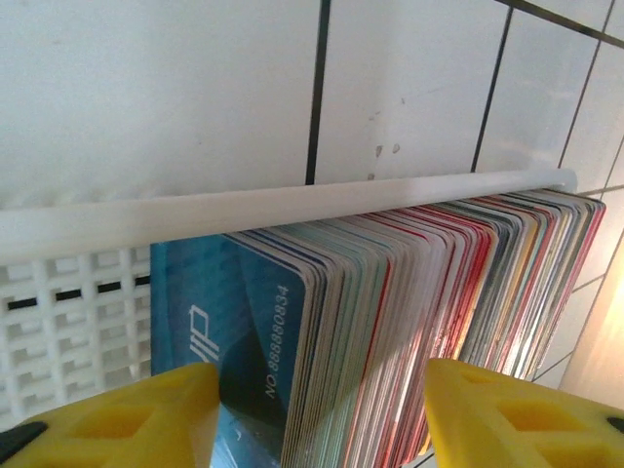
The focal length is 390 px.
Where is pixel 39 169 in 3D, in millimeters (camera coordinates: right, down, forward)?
(-62, -16, 87)

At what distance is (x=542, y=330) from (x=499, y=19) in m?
0.135

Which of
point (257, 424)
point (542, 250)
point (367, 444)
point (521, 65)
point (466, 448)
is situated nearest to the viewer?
point (466, 448)

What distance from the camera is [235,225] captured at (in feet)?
0.248

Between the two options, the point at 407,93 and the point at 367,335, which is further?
the point at 407,93

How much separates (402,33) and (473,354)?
0.114 meters

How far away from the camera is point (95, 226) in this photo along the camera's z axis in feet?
0.198

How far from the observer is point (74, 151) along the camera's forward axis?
0.296ft

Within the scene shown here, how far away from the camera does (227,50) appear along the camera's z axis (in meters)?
0.103

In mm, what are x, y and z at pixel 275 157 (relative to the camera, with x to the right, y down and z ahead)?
(-12, -26, 123)

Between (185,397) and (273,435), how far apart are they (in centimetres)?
2.3

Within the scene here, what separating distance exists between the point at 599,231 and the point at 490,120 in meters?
0.243

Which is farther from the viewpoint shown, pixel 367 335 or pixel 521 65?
pixel 521 65

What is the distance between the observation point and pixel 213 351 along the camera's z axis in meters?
0.093

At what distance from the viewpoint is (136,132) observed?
0.317 feet

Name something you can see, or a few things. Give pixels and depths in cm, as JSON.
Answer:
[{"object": "credit cards", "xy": [390, 292], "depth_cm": 8.7}]

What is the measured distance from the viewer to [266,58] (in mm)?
110

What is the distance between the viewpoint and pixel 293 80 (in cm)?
11.7
